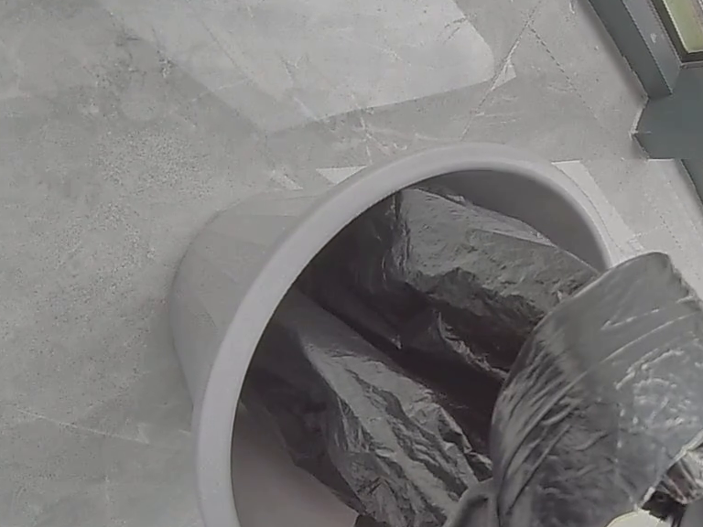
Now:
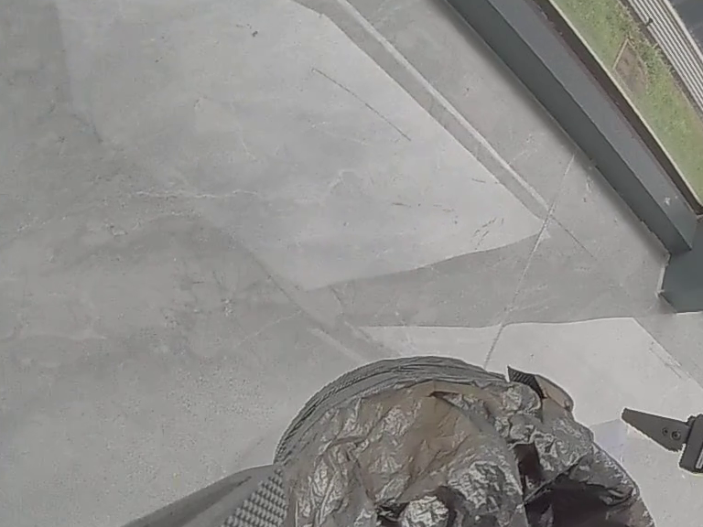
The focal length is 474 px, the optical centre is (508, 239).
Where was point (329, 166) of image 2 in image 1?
out of view
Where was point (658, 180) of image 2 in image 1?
[646, 14]
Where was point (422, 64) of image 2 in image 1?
out of view
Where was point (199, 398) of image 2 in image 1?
[127, 166]
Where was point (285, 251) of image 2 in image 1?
[233, 13]
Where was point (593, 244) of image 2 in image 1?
[570, 67]
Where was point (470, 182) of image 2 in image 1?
out of view
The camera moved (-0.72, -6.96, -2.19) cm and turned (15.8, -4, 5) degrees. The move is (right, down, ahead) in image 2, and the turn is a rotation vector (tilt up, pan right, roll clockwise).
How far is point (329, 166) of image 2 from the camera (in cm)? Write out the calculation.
Same point in image 1: out of view, so can't triangulate
Depth by eye: about 40.8 cm
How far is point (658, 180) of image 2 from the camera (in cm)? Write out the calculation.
Same point in image 1: (646, 14)
Lens distortion: too large to triangulate
Depth by eye: about 69.6 cm
